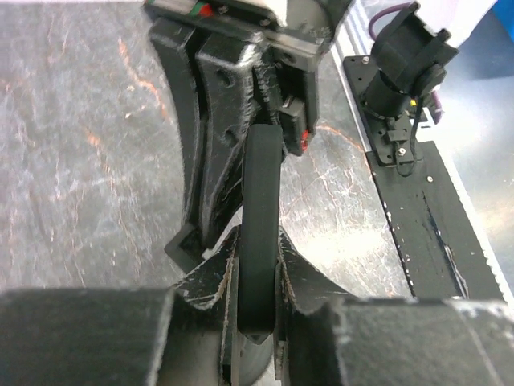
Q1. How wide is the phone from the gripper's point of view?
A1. 1.2 cm

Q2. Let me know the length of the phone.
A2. 7.0 cm

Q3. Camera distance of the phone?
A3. 10.6 cm

